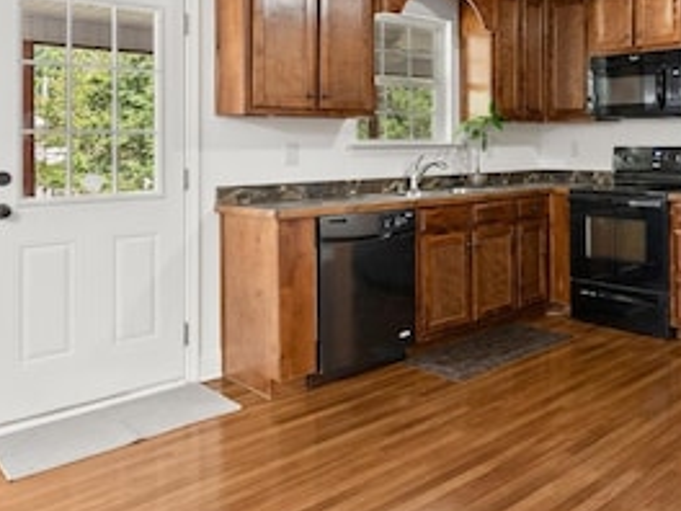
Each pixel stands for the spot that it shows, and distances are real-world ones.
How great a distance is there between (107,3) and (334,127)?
1.41 meters

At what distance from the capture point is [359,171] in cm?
475

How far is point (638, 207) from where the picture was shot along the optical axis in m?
4.30

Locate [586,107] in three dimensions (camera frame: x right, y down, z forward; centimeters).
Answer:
(179, -107, 502)

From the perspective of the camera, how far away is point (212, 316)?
4.27 m

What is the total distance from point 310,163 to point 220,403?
1429 millimetres

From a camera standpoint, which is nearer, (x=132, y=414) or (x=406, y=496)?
(x=406, y=496)

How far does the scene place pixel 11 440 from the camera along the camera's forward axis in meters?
3.68

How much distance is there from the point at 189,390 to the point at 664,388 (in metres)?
2.39

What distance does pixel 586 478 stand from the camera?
273cm

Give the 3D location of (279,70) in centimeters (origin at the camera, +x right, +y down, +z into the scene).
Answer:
(-29, -99, 397)

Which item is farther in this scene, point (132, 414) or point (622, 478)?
point (132, 414)

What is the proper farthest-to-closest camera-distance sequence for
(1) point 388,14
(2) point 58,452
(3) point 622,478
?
(1) point 388,14, (2) point 58,452, (3) point 622,478

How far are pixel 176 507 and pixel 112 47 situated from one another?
2144mm

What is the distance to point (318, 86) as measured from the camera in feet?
13.5

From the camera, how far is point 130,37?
386cm

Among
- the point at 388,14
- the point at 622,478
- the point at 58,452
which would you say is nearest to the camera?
the point at 622,478

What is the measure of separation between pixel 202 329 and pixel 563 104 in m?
2.92

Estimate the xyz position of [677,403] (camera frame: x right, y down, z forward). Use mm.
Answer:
(1596, 715, 3329)

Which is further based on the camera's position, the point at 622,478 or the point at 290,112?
the point at 290,112

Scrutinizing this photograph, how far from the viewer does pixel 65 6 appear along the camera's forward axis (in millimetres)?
3678

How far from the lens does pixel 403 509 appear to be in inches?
106

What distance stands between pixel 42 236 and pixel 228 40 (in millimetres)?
1254
